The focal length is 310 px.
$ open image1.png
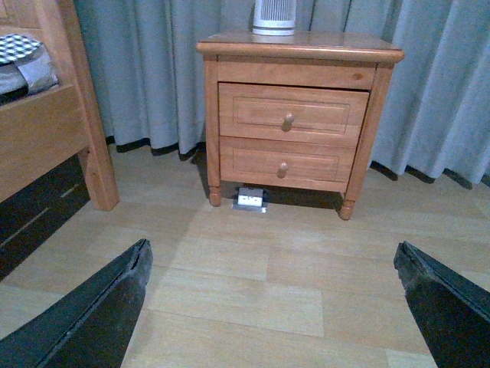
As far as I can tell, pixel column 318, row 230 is 35.2 inches from the camera.
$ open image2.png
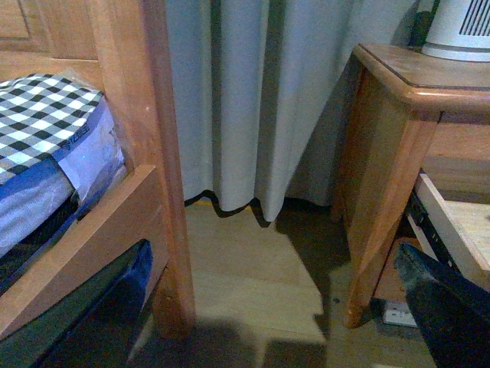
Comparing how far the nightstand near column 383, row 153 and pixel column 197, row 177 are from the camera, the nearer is the nightstand near column 383, row 153.
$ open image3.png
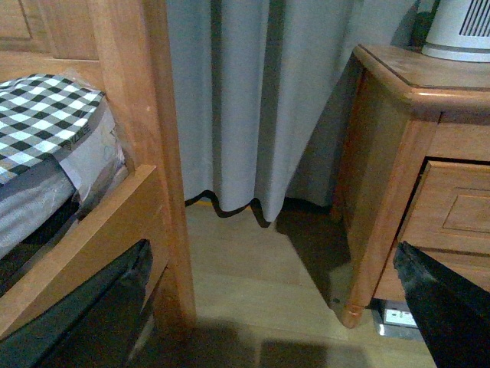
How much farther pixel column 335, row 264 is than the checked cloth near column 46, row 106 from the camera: 19.4 inches.
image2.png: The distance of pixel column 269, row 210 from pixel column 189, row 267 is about 15.5 inches.
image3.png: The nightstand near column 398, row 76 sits 15.6 inches from the camera.
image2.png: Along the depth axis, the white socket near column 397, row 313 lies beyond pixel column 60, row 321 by 21.4 inches.
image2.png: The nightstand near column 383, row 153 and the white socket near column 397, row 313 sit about 13.9 inches from each other.
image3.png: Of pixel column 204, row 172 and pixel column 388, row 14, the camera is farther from pixel column 204, row 172.
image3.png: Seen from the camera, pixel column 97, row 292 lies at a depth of 2.9 inches.
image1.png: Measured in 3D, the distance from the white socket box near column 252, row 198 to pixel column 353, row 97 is 16.7 inches.
